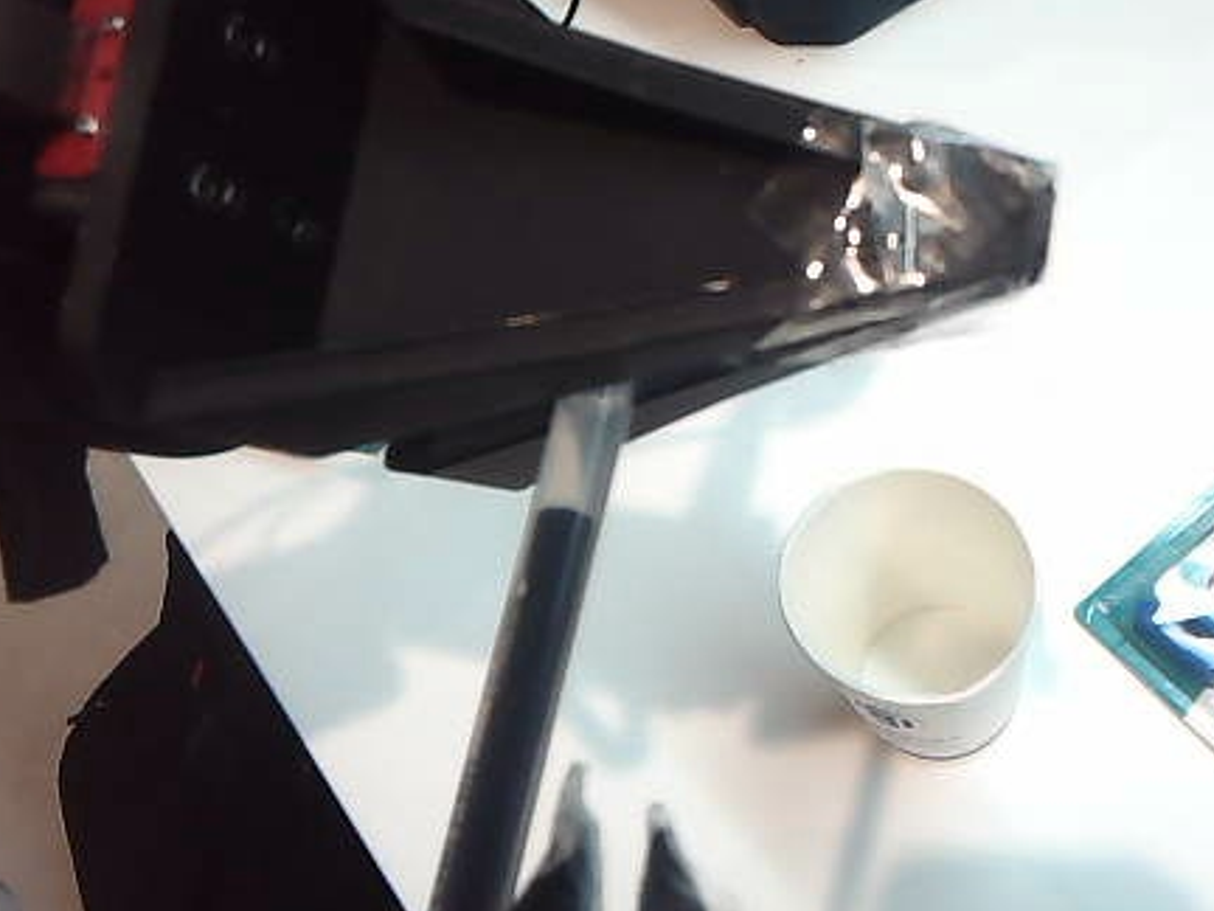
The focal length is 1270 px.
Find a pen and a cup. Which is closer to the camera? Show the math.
Pen: at (540, 634), depth ≈ 12.5 cm
Cup: at (909, 605), depth ≈ 43.7 cm
Compare the depths: 12.5 < 43.7
Closer: pen
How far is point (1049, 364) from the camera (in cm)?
49.0
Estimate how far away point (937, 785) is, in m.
0.409
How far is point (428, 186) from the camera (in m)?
0.126
